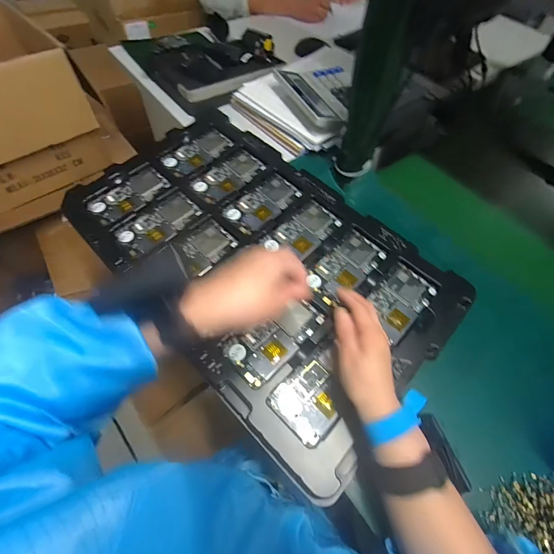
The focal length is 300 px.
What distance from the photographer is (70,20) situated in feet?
4.686

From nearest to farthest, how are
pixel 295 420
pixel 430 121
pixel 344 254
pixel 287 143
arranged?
pixel 295 420 < pixel 344 254 < pixel 287 143 < pixel 430 121

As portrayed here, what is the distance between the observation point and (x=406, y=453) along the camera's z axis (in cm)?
26.1

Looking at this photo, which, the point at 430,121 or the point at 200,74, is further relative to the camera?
the point at 430,121

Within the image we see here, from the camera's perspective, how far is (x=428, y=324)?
1.273ft

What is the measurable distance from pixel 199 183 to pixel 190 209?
0.056 m

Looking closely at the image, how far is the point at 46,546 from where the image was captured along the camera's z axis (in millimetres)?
122

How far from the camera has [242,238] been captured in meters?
0.447

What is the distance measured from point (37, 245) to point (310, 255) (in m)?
0.803

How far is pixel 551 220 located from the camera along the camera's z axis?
0.709 metres

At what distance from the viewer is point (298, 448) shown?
0.316 meters

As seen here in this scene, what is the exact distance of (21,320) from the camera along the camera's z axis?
219 millimetres

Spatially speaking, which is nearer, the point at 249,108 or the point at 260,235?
the point at 260,235

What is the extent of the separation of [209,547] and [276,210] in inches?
15.81

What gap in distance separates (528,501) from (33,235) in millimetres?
1097

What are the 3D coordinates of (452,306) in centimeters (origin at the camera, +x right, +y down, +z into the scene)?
(23.7, 4.0, 40.3)

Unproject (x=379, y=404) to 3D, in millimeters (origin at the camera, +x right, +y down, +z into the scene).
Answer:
(95, 118, 276)

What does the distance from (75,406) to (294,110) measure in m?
0.562

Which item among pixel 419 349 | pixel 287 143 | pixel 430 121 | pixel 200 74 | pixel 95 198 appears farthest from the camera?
pixel 430 121

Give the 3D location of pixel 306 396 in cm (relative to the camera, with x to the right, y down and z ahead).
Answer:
(3.4, 13.7, 34.1)

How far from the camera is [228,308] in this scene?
0.250m

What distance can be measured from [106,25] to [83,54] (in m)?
0.365
